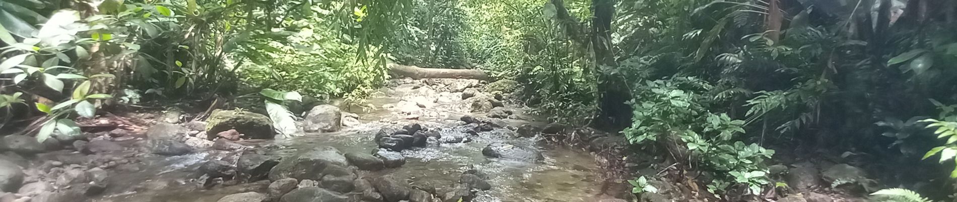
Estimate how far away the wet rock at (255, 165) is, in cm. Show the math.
Edges: (236, 162), (278, 162)
True size ≈ 24.9 cm
Size in pixels = 278 - 236 = 42 px
Focal length ≈ 570 px
Depth = focal length * true size / size in pixels = 570 * 24.9 / 42 = 337.9 cm
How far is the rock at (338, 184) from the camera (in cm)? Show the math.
Edges: (318, 183), (354, 184)
True size ≈ 19.2 cm
Size in pixels = sqrt((354 - 318)^2 + (184 - 183)^2) = 36 px
Depth = focal length * true size / size in pixels = 570 * 19.2 / 36 = 304.0 cm
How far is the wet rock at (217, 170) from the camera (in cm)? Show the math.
Edges: (198, 169), (236, 169)
True size ≈ 22.4 cm
Size in pixels = 236 - 198 = 38 px
Depth = focal length * true size / size in pixels = 570 * 22.4 / 38 = 336.0 cm
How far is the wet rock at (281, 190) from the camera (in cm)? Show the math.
Edges: (270, 198), (298, 179)
True size ≈ 17.6 cm
Size in pixels = sqrt((298 - 270)^2 + (198 - 179)^2) = 34 px
Depth = focal length * true size / size in pixels = 570 * 17.6 / 34 = 295.1 cm
